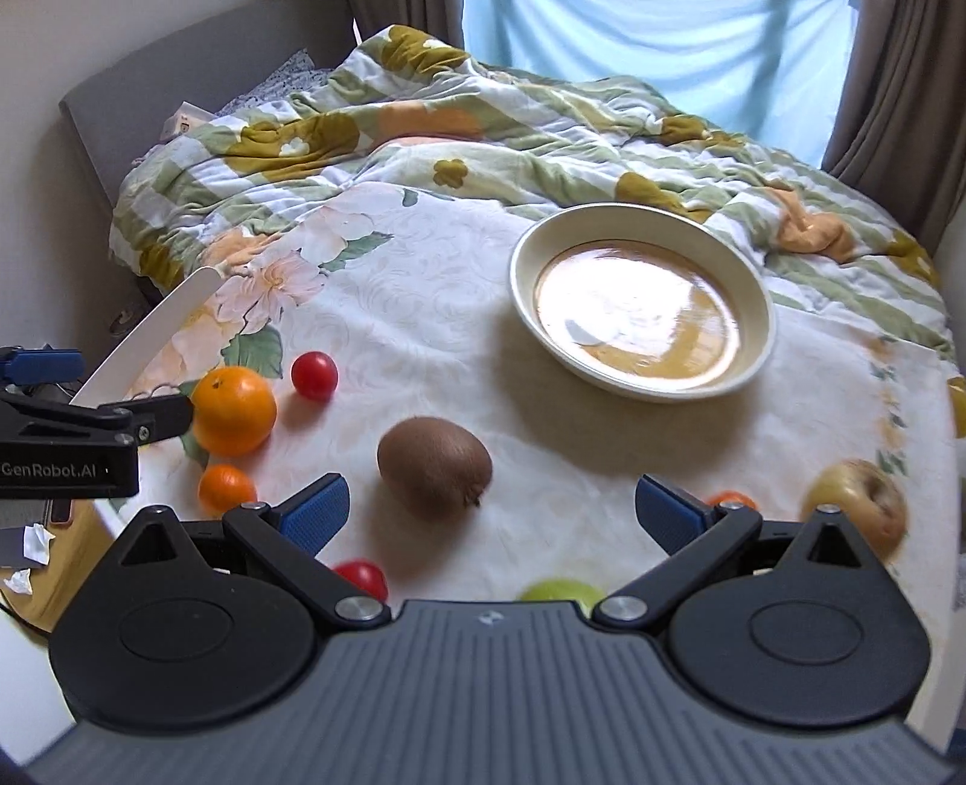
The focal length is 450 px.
the brown kiwi at 434,464 est. width: 2.2 inches.
further back: the brown kiwi at 434,464 or the cream oval bowl at 628,293: The cream oval bowl.
measured distance the brown kiwi at 434,464 to the cream ceramic bowl at 581,224: 9.3 inches.
